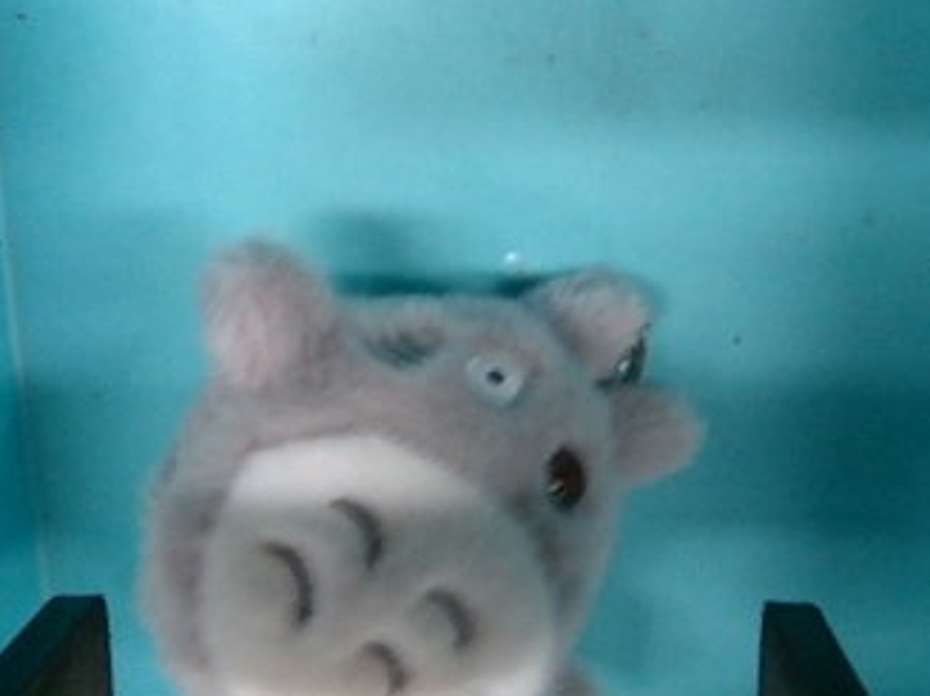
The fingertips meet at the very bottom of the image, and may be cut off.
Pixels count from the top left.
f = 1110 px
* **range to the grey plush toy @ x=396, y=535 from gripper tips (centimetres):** 2.0
